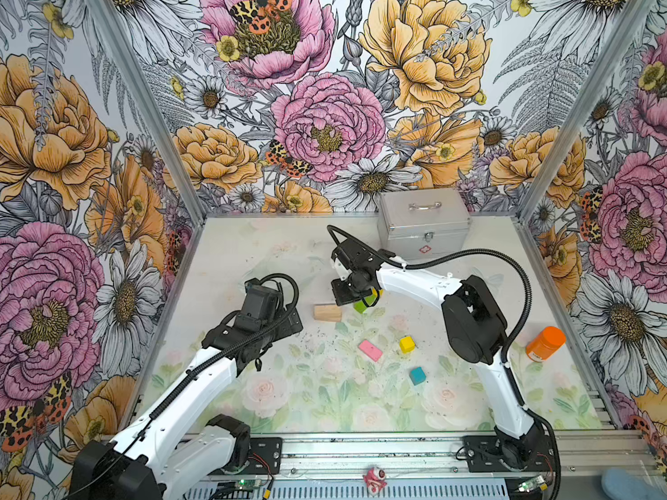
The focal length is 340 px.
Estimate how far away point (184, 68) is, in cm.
88.7
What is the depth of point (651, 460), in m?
0.759
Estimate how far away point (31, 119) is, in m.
0.606
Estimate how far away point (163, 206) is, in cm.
104.5
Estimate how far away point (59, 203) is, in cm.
66.6
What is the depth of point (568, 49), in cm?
85.9
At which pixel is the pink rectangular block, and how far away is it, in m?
(374, 353), 0.905 m
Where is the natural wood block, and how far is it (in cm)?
(320, 312), 94.9 cm
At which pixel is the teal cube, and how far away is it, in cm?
(416, 375), 87.6 cm
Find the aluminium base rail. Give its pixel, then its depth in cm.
(638, 449), 78.0 cm
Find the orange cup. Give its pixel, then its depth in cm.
(545, 344), 83.1 cm
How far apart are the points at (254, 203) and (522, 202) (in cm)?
97.8
